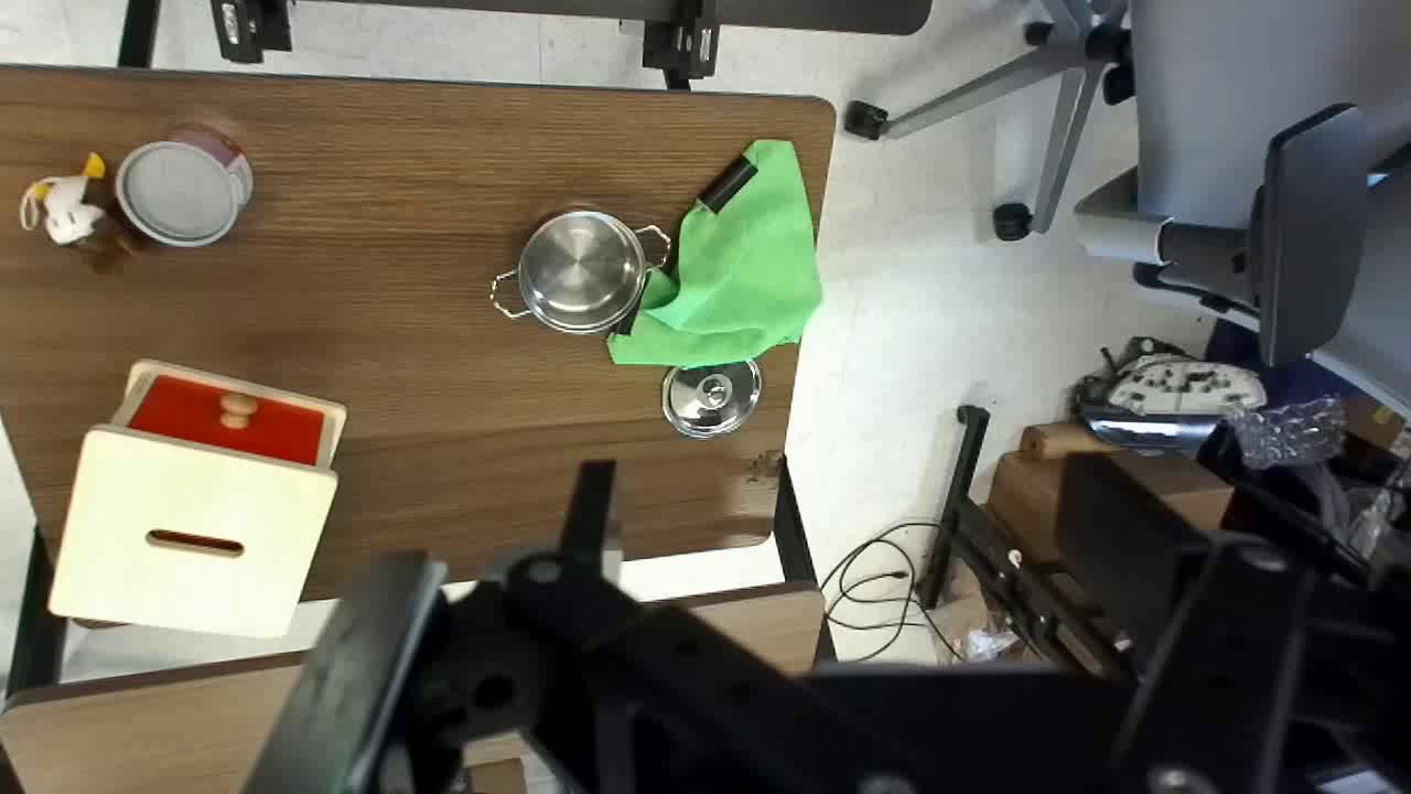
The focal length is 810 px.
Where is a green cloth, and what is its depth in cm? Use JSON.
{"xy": [742, 296], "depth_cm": 67.8}
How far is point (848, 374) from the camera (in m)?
1.702
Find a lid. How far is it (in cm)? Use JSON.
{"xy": [708, 393], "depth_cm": 74.6}
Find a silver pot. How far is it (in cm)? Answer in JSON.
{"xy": [580, 274], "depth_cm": 65.5}
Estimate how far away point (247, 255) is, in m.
0.582
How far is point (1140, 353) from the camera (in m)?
1.924
